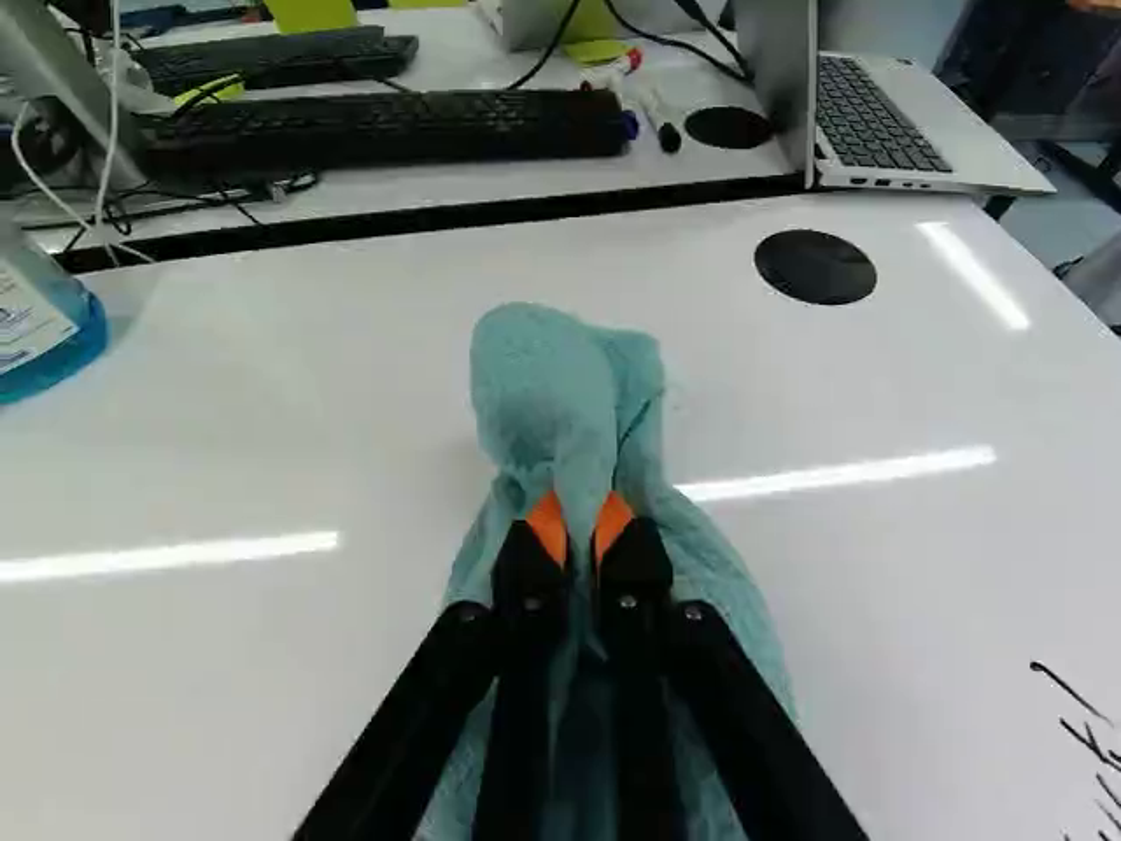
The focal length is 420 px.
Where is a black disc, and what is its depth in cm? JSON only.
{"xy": [815, 267], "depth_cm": 31.9}
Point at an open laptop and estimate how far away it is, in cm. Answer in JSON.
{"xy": [876, 114], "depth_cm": 41.9}
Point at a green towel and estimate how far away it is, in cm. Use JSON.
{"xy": [570, 377], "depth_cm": 15.8}
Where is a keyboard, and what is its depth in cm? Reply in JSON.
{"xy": [386, 141], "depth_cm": 37.4}
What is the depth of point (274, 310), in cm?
29.8
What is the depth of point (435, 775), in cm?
10.2
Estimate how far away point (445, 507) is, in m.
0.22
